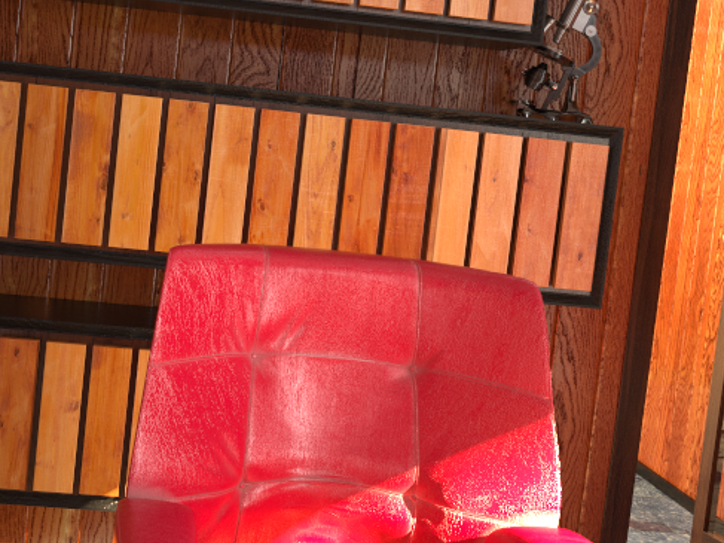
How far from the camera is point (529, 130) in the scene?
9.18 ft

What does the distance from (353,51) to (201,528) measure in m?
1.46

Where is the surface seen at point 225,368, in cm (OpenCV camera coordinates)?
(-20, 14, 189)

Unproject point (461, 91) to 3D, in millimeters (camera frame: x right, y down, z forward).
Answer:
(229, -416, 3055)

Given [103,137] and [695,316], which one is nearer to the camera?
[103,137]

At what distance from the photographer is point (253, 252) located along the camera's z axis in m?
1.95

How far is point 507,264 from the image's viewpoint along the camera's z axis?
111 inches

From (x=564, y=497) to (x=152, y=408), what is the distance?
1.70 metres

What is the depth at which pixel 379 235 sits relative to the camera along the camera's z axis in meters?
2.77

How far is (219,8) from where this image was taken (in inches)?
104

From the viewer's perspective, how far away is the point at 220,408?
187cm

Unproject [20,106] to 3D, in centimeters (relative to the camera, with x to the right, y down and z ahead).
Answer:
(-69, -33, 260)

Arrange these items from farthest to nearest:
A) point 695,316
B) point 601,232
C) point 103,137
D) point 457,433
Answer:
point 695,316 > point 601,232 > point 103,137 > point 457,433

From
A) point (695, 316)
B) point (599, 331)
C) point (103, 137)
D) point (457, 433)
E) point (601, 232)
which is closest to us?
point (457, 433)

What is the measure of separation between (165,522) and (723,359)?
273 cm

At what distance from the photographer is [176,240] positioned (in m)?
2.67

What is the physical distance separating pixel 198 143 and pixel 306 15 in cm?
34

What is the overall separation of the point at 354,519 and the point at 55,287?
1.22 meters

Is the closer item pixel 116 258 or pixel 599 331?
pixel 116 258

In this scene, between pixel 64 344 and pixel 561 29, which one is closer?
pixel 64 344

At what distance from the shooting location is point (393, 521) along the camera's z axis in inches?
77.2

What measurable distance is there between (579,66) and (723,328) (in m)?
1.23

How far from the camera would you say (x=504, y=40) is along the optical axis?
2.75 m
